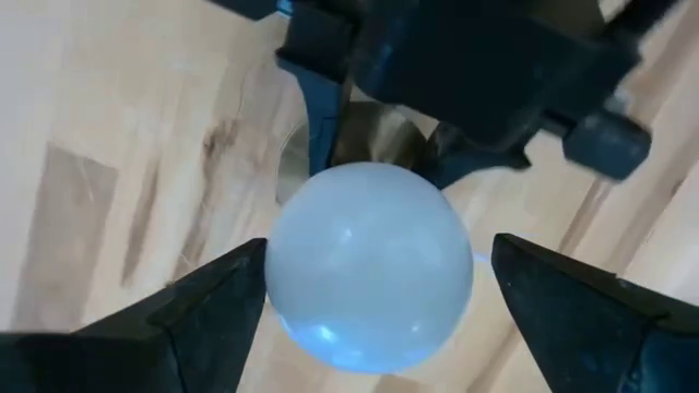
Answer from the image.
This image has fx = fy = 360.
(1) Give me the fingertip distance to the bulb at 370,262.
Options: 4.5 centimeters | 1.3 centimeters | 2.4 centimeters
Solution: 1.3 centimeters
